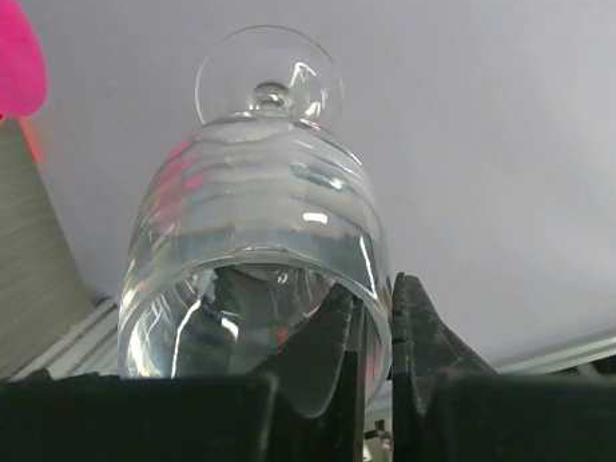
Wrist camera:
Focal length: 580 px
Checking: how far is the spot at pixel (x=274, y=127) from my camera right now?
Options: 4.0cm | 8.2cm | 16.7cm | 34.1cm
16.7cm
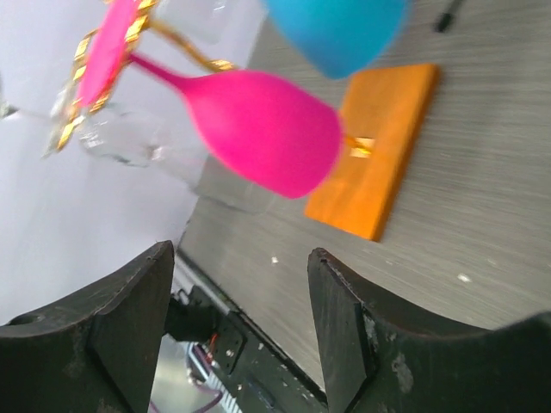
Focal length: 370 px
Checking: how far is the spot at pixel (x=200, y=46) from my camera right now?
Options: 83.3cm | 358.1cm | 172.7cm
83.3cm
